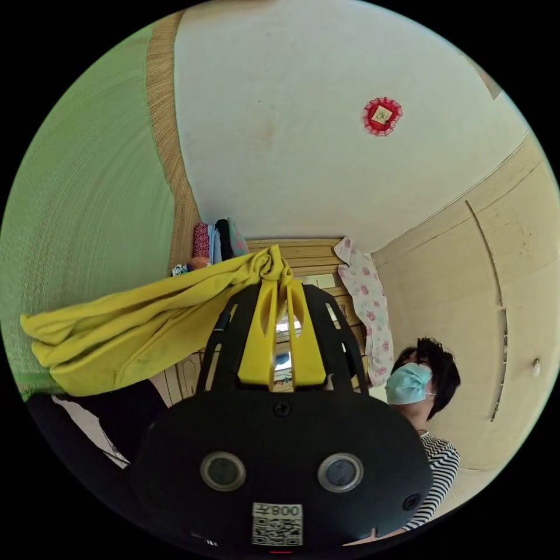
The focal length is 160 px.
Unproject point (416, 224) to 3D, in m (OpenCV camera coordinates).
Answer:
(1.871, -0.846, 1.745)

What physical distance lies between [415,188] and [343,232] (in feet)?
3.288

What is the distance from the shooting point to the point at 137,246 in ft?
1.274

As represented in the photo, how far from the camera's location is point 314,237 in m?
1.964

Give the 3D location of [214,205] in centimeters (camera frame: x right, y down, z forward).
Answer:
(-55.6, -63.9, 116.8)

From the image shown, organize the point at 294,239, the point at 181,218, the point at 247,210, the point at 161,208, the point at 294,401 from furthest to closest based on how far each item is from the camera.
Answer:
the point at 294,239, the point at 247,210, the point at 181,218, the point at 161,208, the point at 294,401

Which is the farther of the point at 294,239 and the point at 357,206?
the point at 294,239

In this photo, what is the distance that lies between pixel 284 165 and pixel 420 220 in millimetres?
1968

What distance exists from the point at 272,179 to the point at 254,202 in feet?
0.896

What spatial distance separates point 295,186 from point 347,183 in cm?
42.7

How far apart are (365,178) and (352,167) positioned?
17.7 centimetres

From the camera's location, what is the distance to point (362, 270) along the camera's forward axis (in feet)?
6.493

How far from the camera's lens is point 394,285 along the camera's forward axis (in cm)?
233.7

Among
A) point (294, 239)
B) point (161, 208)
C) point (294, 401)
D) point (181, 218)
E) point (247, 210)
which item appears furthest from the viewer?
point (294, 239)

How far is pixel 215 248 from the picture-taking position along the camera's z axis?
113.6cm

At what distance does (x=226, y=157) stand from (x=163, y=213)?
53.1 centimetres

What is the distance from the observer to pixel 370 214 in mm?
1544

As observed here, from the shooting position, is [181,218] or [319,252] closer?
[181,218]

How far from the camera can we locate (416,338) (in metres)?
1.912

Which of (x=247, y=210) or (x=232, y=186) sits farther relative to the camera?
(x=247, y=210)

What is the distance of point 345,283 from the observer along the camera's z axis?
72.05 inches

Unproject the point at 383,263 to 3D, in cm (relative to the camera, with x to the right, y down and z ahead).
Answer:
(173.7, -36.1, 251.9)

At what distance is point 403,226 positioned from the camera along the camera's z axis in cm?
180.5
